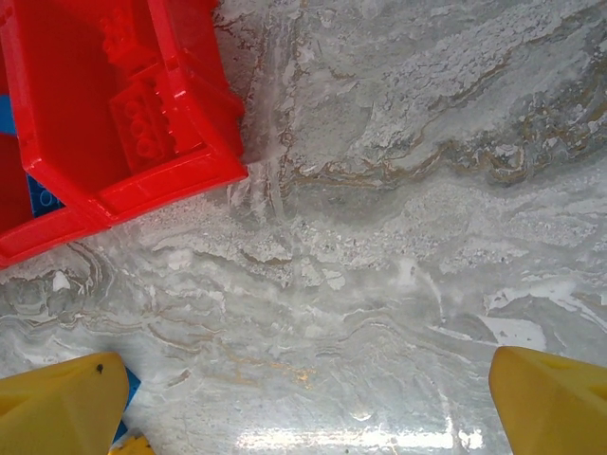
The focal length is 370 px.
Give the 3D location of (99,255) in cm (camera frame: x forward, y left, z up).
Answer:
(31.7, 17.7, -2.4)

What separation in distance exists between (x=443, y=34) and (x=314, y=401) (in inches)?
9.82

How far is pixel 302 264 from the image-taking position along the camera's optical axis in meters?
0.253

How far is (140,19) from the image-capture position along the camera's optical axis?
0.256 m

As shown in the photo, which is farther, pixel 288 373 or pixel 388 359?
pixel 288 373

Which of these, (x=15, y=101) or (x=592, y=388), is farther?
(x=15, y=101)

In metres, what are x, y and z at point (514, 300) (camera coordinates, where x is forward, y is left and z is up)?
(0.209, -0.119, -0.041)

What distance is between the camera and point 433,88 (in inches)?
8.92

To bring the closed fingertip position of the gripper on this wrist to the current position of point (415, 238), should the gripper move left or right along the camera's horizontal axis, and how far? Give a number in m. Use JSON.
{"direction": "right", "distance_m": 0.067}

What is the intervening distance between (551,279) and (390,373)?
10.8cm

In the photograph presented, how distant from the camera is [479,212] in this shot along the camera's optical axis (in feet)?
0.709

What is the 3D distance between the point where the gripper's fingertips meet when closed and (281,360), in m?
0.174

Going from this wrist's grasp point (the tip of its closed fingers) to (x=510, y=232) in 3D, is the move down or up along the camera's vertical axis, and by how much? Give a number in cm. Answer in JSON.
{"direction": "up", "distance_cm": 3.3}

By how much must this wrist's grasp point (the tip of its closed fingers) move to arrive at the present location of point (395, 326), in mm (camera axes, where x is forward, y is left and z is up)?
(137, -56, -26)

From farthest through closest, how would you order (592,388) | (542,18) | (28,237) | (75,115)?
(28,237) > (75,115) > (542,18) > (592,388)

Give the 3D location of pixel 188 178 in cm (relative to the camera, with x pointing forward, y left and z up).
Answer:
(24.1, 7.6, 3.2)

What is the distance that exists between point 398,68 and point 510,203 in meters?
0.107

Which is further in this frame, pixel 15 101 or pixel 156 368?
pixel 156 368

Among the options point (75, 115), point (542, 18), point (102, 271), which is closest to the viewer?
point (542, 18)

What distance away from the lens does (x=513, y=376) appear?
0.277 ft

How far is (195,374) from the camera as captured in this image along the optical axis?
0.919 feet

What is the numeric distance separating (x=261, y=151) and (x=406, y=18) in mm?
128

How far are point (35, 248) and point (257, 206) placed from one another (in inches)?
7.49

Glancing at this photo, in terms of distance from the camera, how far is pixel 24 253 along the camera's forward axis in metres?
0.302

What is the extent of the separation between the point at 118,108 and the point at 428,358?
28.1 cm

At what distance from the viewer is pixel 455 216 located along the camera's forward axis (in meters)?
0.221

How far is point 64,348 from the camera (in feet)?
1.076
